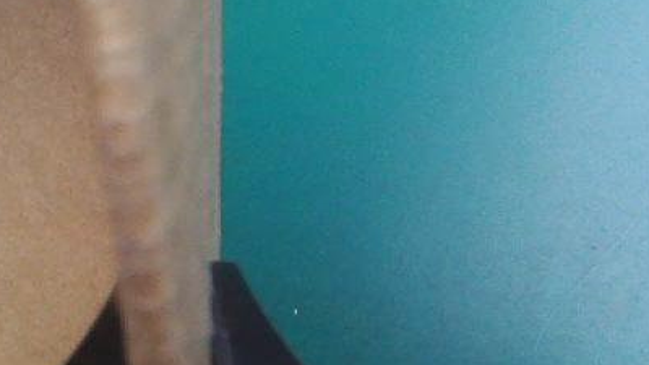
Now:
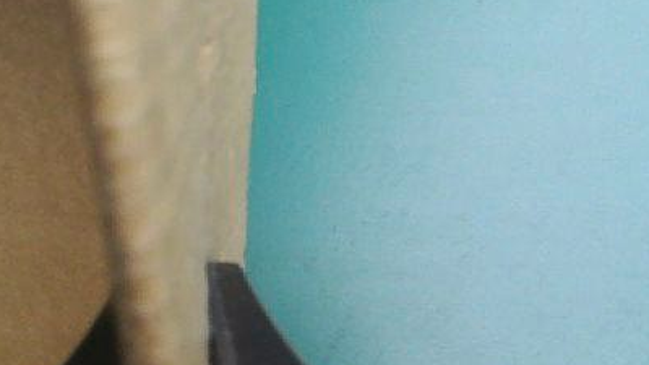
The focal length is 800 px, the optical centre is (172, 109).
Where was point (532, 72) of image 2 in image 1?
out of view
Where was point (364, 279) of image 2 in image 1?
[452, 129]
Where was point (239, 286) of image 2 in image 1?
on the gripper
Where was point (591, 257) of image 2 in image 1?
[648, 84]
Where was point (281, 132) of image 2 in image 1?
[379, 25]
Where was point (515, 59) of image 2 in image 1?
out of view
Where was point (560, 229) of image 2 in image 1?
[620, 66]
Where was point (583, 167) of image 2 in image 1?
[640, 13]
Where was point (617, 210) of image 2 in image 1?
out of view
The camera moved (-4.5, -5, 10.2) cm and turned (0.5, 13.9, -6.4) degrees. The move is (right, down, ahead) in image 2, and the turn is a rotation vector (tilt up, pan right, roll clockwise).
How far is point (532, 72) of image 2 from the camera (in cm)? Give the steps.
In image 1: out of view, so can't triangulate
Depth by eye ≈ 38.3 cm
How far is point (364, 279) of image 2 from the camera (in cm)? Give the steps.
In image 1: (452, 129)
Lens distortion: small
Corrected for the turn = (452, 129) rotated by (-0.5, -13.9, 6.4) degrees = (244, 154)
Shift in y = 154 - 279 = -125 px
Pixels from centre = 154 - 109 = 45 px
Depth = (focal length * move down - pixels from centre * move ahead) / shift = (800 * (-5) - 45 * 10.2) / (-125) = (-4000 - 459) / (-125) = -4459 / (-125) = 35.7 cm
